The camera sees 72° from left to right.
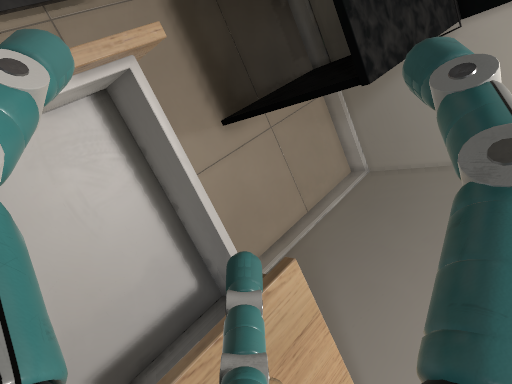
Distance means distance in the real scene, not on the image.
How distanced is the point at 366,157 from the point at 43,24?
1415 millimetres

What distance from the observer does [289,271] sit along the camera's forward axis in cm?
46.5

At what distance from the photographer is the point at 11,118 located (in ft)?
0.257

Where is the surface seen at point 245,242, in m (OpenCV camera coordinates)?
(-0.042, 0.202, 1.420)

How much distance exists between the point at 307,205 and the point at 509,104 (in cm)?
158.4

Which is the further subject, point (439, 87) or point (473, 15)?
point (473, 15)

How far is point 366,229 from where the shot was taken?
1330 mm

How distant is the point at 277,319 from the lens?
1.478ft

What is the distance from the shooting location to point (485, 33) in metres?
1.179

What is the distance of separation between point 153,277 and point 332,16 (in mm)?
1408

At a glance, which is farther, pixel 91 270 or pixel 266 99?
pixel 266 99

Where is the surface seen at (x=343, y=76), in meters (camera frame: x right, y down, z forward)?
(0.245, -0.323, 0.991)

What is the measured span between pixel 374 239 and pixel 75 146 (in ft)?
3.467

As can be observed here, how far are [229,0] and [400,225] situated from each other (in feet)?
3.536

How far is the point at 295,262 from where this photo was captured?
47.3cm

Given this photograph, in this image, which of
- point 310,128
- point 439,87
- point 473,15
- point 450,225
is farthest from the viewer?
point 310,128

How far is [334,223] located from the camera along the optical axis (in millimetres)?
1475

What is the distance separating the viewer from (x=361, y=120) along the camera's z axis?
1.676 m

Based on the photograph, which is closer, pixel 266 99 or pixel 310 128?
pixel 266 99

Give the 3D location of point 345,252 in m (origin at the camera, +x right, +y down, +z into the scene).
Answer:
(0.317, 0.214, 1.254)

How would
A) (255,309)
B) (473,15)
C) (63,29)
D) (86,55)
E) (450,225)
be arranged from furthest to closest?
1. (473,15)
2. (63,29)
3. (86,55)
4. (255,309)
5. (450,225)

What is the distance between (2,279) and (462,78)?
4.23 inches

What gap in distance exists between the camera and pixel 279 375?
451 millimetres
